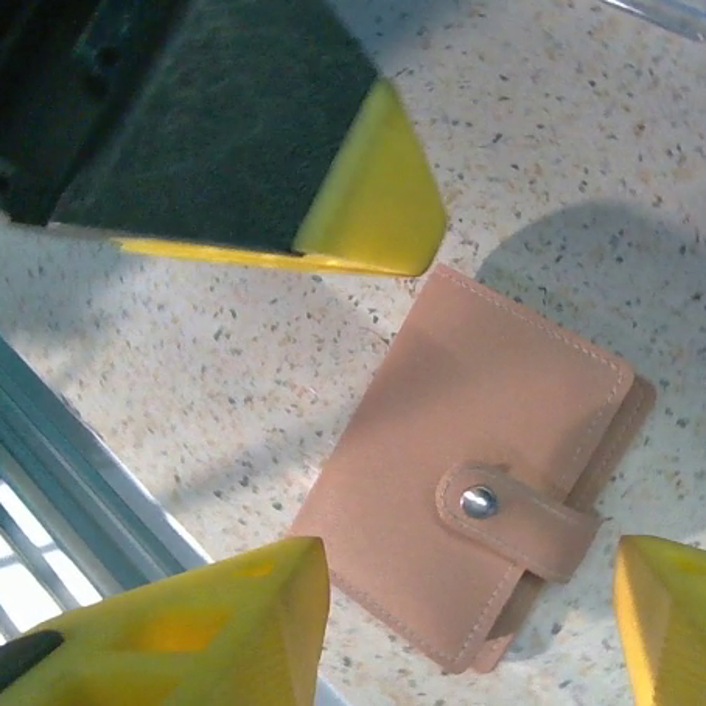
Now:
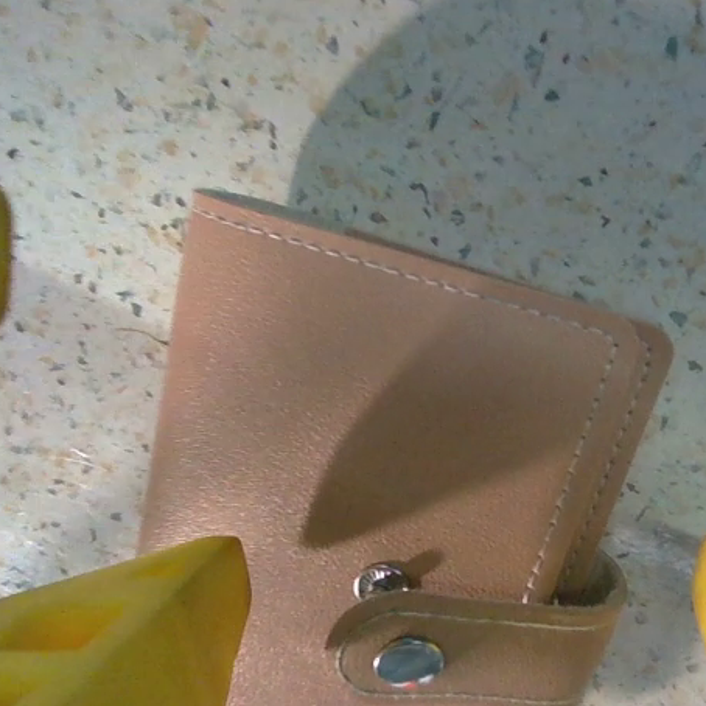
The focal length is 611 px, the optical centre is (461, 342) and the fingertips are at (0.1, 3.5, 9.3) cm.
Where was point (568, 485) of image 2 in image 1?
[583, 442]
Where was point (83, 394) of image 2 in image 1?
[328, 359]
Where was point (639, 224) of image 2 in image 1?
[652, 330]
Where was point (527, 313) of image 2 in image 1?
[581, 350]
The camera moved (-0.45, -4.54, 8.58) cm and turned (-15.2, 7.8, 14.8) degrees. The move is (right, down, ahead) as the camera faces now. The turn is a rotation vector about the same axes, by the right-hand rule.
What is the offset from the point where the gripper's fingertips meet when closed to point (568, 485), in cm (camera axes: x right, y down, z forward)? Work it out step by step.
In image 1: (583, 442)
Lens distortion: small
Without the rotation = (583, 442) rotated by (15.2, -7.8, -14.8) degrees = (499, 257)
Parallax in y = 257 − 485 = -228 px
Pixels from centre = 257 − 342 = -85 px
Depth = (focal length × move down − pixels from centre × move ahead) ÷ parallax = (611 × (-4.54) − (-85) × 8.58) ÷ (-228) = (-2773.94 − (-729.3)) ÷ (-228) = -2044.64 ÷ (-228) = 9.0 cm
Right of the camera = (x − centre x) × depth ÷ focal length = (568 − 461) × 9.0 ÷ 611 = 1.6 cm
Down from the camera = (y − centre y) × depth ÷ focal length = (485 − 342) × 9.0 ÷ 611 = 2.1 cm
Offset = (right, down, depth) − fingertips = (1.6, 2.1, 9.0) − (0.1, 3.5, 9.3) = (1.5, -1.4, -0.3) cm
Is that point where the fingertips would close? maybe
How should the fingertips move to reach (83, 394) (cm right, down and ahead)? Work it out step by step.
In image 1: (328, 359)
Lens distortion: small
Without the rotation = (328, 359) rotated by (15.2, -7.8, -14.8) degrees = (222, 241)
Parallax in y = 241 − 394 = -153 px
Pixels from centre = 241 − 342 = -101 px
Depth = (focal length × move down − pixels from centre × move ahead) ÷ parallax = (611 × (-4.54) − (-101) × 8.58) ÷ (-153) = (-2773.94 − (-866.58)) ÷ (-153) = -1907.36 ÷ (-153) = 12.5 cm
Right of the camera = (x − centre x) × depth ÷ focal length = (83 − 461) × 12.5 ÷ 611 = -7.7 cm
Down from the camera = (y − centre y) × depth ÷ focal length = (394 − 342) × 12.5 ÷ 611 = 1.1 cm
Offset = (right, down, depth) − fingertips = (-7.7, 1.1, 12.5) − (0.1, 3.5, 9.3) = (-7.8, -2.4, 3.2) cm
Is that point where the fingertips would close? no
